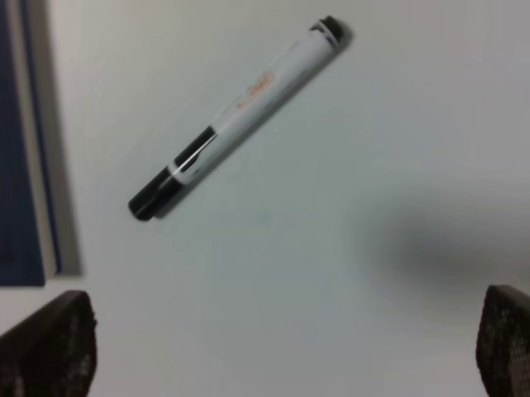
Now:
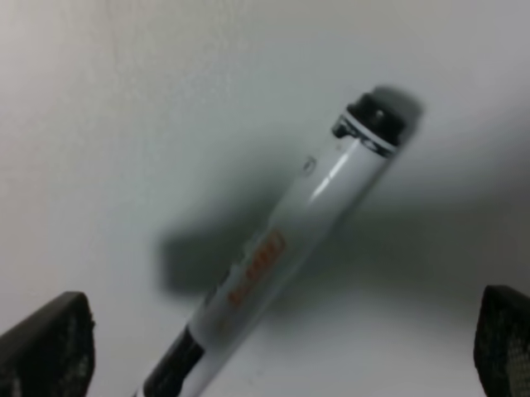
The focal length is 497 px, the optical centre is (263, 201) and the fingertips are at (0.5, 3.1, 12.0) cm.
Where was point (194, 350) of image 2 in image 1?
[210, 133]
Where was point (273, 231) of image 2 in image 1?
[268, 72]
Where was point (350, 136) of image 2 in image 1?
[318, 29]
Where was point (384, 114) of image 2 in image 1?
[335, 24]
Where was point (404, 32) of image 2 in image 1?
out of view
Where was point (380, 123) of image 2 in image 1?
[332, 27]
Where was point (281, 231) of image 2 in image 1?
[273, 71]
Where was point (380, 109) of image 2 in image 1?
[333, 21]
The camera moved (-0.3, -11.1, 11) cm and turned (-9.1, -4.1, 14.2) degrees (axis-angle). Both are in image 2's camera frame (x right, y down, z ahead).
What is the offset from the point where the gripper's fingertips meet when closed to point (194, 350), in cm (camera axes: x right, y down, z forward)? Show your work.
Match in image 1: (210, 133)
Lens distortion: small
Corrected for the turn = (210, 133) rotated by (9.1, 4.1, -14.2) degrees = (219, 63)
Disparity in y = 63 - 350 = -287 px
Pixels from centre = 63 - 201 = -138 px
Depth = (focal length * move down - pixels from centre * move ahead) / disparity = (497 * (-11.1) - (-138) * 11) / (-287) = (-5516.7 - (-1518)) / (-287) = -3998.7 / (-287) = 13.9 cm
Right of the camera = (x - centre x) * depth / focal length = (194 - 263) * 13.9 / 497 = -1.9 cm
Down from the camera = (y - centre y) * depth / focal length = (350 - 201) * 13.9 / 497 = 4.2 cm
Offset = (right, down, depth) - fingertips = (-1.9, 4.2, 13.9) - (0.5, 3.1, 12.0) = (-2.4, 1.1, 1.9) cm
If I closed now, would that point be between the fingertips? maybe
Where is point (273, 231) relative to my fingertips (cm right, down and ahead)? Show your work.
Match in image 1: (268, 72)
Lens distortion: small
Corrected for the turn = (268, 72) rotated by (9.1, 4.1, -14.2) degrees = (261, -18)
Disparity in y = -18 - 231 = -249 px
Pixels from centre = -18 - 201 = -219 px
Depth = (focal length * move down - pixels from centre * move ahead) / disparity = (497 * (-11.1) - (-219) * 11) / (-249) = (-5516.7 - (-2409)) / (-249) = -3107.7 / (-249) = 12.5 cm
Right of the camera = (x - centre x) * depth / focal length = (273 - 263) * 12.5 / 497 = 0.3 cm
Down from the camera = (y - centre y) * depth / focal length = (231 - 201) * 12.5 / 497 = 0.8 cm
Offset = (right, down, depth) - fingertips = (0.3, 0.8, 12.5) - (0.5, 3.1, 12.0) = (-0.2, -2.3, 0.5) cm
If I closed now, would that point be between the fingertips? no
